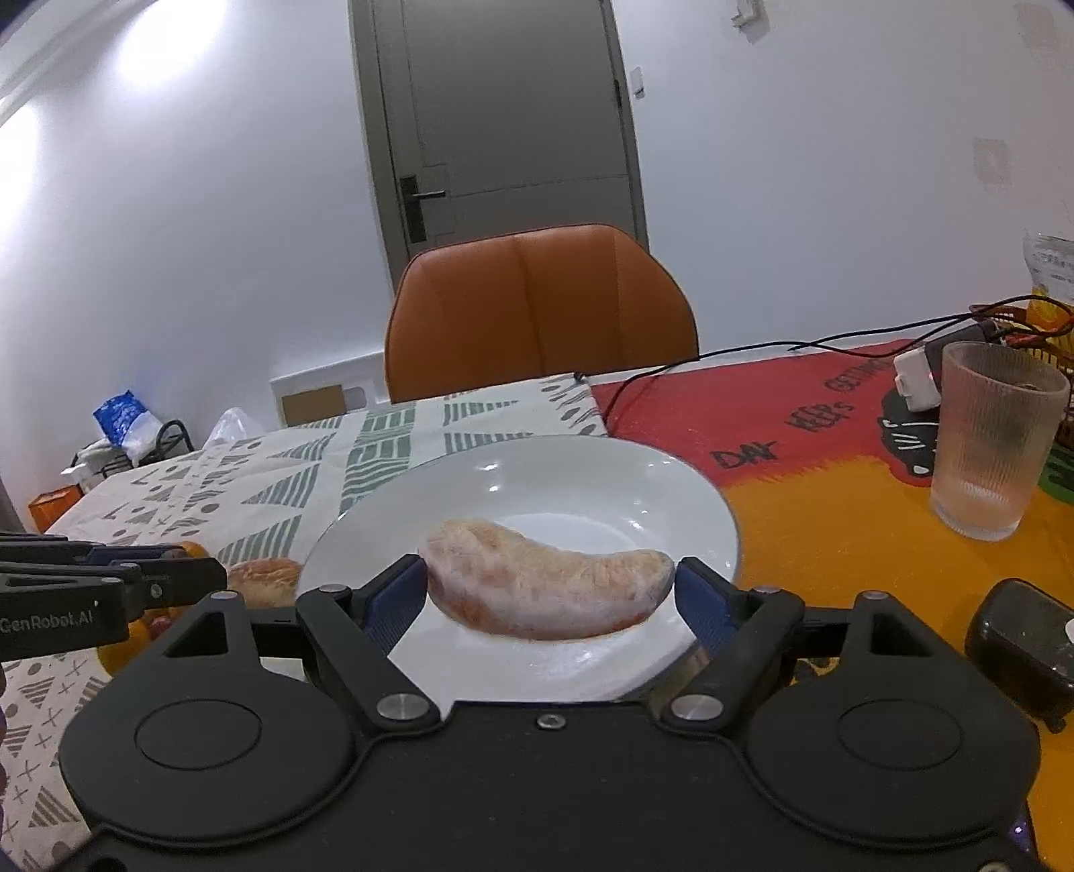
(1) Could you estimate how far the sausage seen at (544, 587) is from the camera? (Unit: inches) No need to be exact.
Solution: It's 5 in away.
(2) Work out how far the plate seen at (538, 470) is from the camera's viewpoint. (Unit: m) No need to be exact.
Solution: About 0.30 m from the camera.
